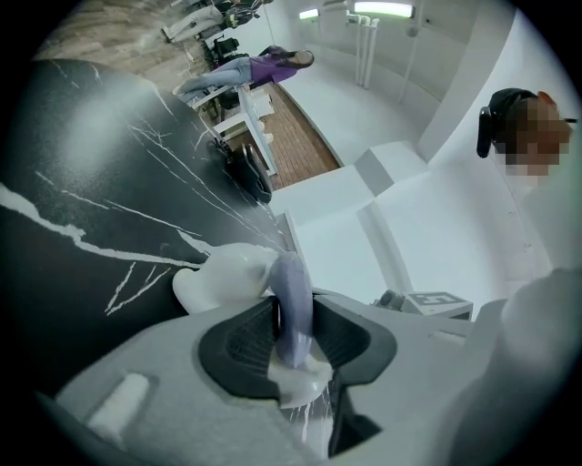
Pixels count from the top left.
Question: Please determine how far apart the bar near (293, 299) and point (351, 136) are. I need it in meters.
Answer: About 1.758 m

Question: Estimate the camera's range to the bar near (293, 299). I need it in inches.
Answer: About 3.2 in

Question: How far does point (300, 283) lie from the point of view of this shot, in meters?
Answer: About 0.084 m

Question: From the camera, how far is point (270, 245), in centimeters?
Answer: About 33.3 cm

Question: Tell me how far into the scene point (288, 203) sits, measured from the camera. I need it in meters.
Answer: About 1.116 m

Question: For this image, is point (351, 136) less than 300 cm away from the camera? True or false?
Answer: True

